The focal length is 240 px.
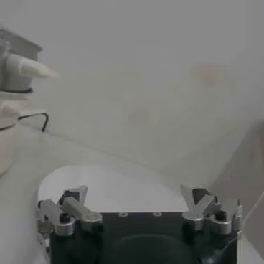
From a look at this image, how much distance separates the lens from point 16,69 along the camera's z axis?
0.293m

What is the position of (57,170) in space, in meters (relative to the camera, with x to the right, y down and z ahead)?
(-0.134, 0.071, 0.421)

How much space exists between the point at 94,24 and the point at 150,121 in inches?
12.56

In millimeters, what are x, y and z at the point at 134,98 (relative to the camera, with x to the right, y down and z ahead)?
(7, -99, 706)

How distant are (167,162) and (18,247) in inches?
21.10

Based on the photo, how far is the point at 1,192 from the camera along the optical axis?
1.135 ft

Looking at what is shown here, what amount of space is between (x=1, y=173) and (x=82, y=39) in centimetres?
44.9

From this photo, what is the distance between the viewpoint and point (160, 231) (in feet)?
0.482

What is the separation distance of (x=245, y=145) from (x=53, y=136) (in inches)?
23.12

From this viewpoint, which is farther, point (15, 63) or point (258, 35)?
point (258, 35)

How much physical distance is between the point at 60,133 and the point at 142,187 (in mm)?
320

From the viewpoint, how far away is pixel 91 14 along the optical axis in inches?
26.25

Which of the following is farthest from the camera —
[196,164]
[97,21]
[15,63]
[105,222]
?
[196,164]

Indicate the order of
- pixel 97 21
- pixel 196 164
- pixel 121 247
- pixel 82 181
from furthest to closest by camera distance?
pixel 196 164
pixel 97 21
pixel 82 181
pixel 121 247

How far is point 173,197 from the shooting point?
0.542 metres

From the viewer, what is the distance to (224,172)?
756mm

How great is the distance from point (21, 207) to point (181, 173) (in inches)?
20.53

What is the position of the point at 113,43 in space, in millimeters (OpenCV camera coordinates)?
(-53, -255, 683)

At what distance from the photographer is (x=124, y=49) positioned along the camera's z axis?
2.252 ft

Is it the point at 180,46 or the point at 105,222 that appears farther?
the point at 180,46

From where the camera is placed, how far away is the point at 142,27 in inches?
26.74

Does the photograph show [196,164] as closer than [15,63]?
No

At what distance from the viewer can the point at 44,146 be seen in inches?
23.13
